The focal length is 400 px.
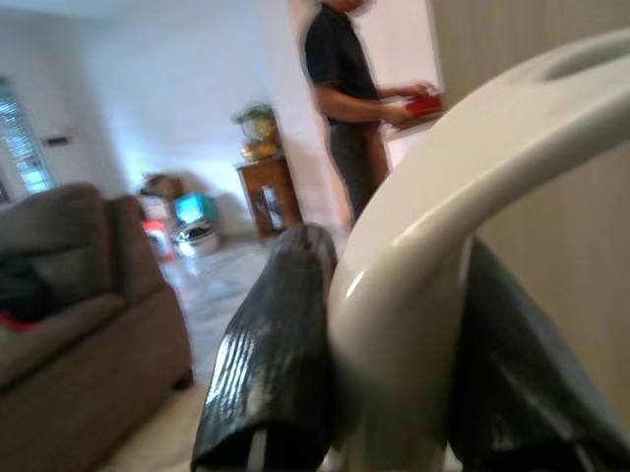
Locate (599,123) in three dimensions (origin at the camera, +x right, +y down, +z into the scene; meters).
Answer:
(0.056, -0.021, 0.077)

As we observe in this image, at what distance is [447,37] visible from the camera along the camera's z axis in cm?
78.3

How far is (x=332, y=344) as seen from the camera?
6.3 centimetres

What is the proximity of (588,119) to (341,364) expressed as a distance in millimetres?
67

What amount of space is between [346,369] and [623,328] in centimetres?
107.8

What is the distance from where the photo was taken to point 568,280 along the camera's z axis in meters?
0.88

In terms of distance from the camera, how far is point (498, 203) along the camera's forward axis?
90 millimetres

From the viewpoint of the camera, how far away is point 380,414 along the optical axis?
0.06 m

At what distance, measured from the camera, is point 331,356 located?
6.3 centimetres

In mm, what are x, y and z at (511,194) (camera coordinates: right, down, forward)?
(45, -8, 90)

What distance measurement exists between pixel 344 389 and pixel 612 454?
0.06 m

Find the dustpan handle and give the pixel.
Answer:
[443,255]

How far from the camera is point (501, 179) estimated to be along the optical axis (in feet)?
0.28

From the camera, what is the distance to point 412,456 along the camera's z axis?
0.222 feet
